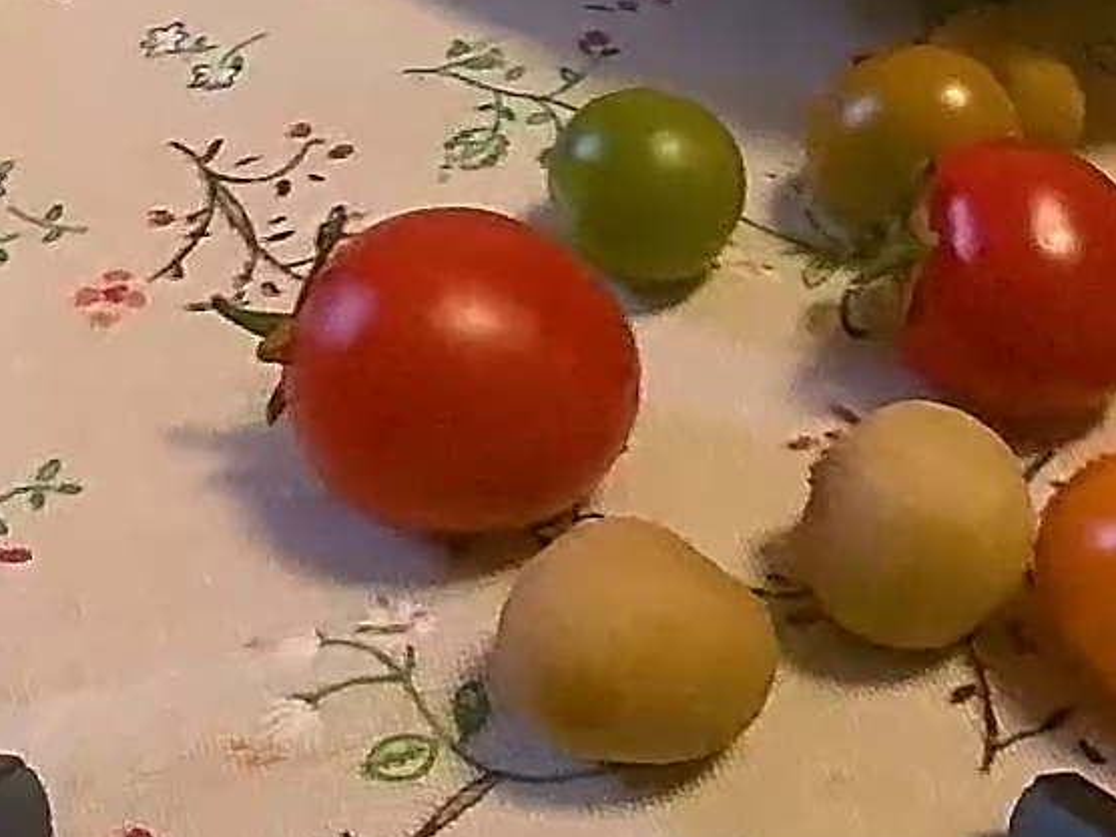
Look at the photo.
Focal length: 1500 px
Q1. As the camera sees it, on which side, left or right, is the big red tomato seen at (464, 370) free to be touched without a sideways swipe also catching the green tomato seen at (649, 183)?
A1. left

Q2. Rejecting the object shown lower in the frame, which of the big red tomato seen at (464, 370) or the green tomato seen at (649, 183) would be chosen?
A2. the green tomato

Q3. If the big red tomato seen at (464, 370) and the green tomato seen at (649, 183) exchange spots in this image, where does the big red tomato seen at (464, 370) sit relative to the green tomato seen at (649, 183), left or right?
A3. right

